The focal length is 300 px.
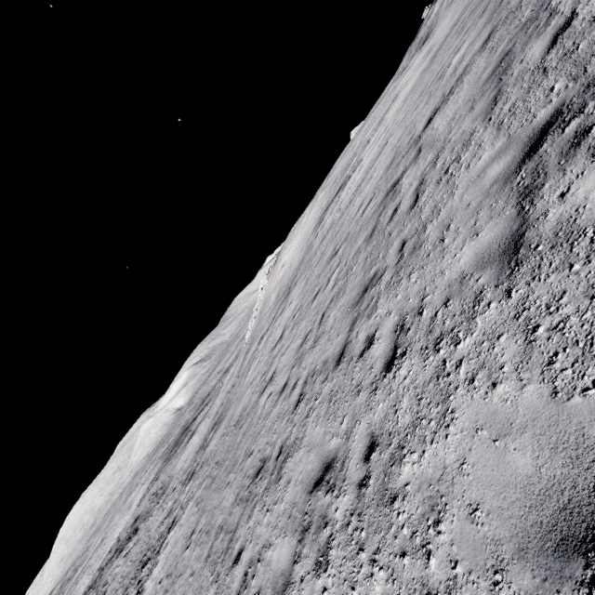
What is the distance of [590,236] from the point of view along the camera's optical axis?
2643 mm

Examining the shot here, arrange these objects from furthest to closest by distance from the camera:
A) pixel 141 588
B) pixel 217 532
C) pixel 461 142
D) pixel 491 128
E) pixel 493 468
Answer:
pixel 141 588, pixel 217 532, pixel 461 142, pixel 491 128, pixel 493 468

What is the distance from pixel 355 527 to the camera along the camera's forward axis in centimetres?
371

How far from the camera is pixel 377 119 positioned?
2414 cm

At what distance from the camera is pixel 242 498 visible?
8672 mm

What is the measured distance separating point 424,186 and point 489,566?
6.75 m

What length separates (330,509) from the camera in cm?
437

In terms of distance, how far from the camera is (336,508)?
4266 millimetres

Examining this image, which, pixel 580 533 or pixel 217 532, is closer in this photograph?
pixel 580 533

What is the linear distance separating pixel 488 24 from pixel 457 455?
38.3 feet

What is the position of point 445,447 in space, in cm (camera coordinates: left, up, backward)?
(-151, -153, -302)

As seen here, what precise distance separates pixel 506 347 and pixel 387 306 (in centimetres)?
287

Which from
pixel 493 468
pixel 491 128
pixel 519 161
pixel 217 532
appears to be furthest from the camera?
pixel 217 532

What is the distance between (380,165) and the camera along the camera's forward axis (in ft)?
42.9

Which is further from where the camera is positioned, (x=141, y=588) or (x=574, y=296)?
(x=141, y=588)

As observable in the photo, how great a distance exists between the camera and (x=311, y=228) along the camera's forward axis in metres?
25.2

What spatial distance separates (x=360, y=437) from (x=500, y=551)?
2429 mm

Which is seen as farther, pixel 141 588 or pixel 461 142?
pixel 141 588

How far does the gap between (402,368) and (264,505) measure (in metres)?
5.06

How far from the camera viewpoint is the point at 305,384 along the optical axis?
8.23 meters

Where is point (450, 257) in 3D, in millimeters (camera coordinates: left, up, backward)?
(-2323, 600, -4520)

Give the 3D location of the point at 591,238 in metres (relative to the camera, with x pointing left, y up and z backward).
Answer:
(-2.60, 0.52, -2.63)

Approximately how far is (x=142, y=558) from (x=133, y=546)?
10.5 metres
